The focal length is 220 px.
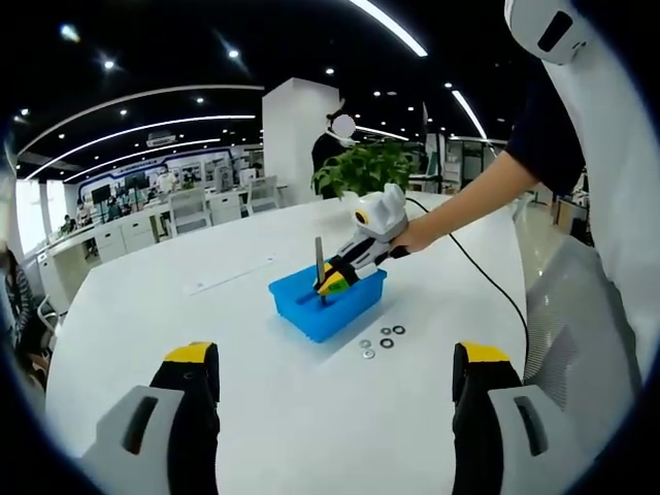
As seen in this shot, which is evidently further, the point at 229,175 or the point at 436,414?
the point at 229,175

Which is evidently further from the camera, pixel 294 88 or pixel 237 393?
pixel 294 88

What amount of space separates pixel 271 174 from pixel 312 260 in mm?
3493

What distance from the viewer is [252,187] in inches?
106.74

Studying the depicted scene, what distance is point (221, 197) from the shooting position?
2374 mm

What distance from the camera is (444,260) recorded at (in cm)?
50.7

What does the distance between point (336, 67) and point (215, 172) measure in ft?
8.66

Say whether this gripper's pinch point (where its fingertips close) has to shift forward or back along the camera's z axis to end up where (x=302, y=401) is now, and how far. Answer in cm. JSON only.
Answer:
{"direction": "forward", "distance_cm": 7.8}

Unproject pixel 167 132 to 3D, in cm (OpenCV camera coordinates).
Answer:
(-440.7, -306.8, 386.2)

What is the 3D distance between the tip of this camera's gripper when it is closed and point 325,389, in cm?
13.9

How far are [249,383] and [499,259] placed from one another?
0.65 metres

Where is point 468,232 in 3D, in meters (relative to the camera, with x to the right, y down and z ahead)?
(0.508, -0.060, 0.710)

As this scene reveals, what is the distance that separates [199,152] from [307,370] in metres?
6.55

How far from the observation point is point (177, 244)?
2.346ft

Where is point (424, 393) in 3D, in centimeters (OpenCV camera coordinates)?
(10.1, 16.3, 19.0)

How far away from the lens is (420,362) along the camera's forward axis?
0.23 metres

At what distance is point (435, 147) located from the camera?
5.855 ft

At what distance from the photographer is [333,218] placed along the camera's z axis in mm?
977

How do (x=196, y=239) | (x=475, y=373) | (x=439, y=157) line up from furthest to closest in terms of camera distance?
(x=439, y=157)
(x=196, y=239)
(x=475, y=373)

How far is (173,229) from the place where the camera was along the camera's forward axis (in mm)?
1877

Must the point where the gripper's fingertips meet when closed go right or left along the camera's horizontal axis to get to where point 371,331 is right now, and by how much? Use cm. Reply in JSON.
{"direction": "right", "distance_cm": 5.2}

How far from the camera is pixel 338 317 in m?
0.30

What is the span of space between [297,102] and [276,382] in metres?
3.62

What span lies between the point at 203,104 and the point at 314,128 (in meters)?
2.59

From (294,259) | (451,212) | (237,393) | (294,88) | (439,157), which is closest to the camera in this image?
(237,393)

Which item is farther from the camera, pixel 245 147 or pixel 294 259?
pixel 245 147

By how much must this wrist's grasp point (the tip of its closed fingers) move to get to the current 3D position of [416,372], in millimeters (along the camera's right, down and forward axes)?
(96, 92, 105)
